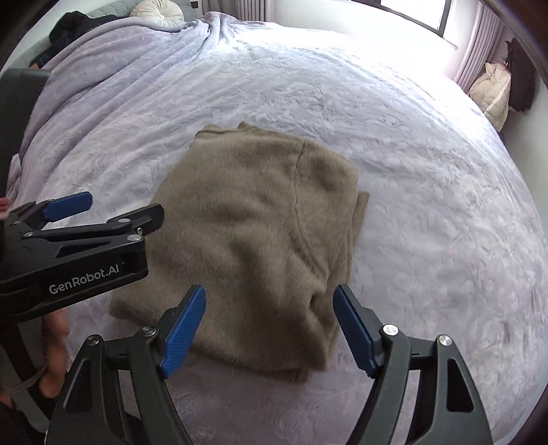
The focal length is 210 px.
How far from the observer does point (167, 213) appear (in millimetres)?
176

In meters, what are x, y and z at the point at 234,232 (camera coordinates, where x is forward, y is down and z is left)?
(0.181, -0.001, 0.029)

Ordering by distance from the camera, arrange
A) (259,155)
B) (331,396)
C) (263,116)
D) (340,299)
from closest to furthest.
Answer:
(340,299)
(331,396)
(259,155)
(263,116)

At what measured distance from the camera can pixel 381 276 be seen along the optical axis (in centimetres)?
18.8

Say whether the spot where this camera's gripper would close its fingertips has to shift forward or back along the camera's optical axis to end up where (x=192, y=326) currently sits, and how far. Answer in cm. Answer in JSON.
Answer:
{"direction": "back", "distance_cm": 3.9}

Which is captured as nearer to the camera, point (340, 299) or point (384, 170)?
point (340, 299)

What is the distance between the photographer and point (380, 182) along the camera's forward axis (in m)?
0.255

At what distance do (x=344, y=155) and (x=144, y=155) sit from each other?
31.3 centimetres

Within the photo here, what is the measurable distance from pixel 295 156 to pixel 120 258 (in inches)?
8.10

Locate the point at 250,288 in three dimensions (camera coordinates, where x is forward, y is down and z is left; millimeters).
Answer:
(152, 41, 14)

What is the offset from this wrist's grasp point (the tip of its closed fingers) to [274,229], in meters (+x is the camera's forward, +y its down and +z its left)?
(0.047, -0.040, -0.004)

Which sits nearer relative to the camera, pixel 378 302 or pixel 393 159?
pixel 378 302

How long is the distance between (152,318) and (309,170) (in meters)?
0.208

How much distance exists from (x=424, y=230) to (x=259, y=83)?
0.434 meters

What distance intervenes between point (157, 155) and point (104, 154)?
148 mm

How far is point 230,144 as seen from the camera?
8.89 inches

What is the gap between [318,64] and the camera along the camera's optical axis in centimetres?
46.3

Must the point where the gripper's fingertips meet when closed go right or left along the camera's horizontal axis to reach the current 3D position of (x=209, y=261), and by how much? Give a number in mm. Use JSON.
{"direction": "left", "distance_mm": 49}

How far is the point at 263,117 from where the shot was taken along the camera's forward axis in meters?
0.318

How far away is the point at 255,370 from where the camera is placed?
15.1 cm

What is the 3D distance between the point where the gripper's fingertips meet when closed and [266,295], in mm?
9

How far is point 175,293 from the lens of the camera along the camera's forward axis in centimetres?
15.0

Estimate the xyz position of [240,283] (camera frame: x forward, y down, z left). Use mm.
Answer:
(159, 38, 22)

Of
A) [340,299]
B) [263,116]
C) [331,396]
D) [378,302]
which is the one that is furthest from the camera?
[263,116]

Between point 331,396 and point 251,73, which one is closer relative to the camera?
point 331,396

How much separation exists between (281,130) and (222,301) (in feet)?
0.867

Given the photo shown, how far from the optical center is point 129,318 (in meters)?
0.152
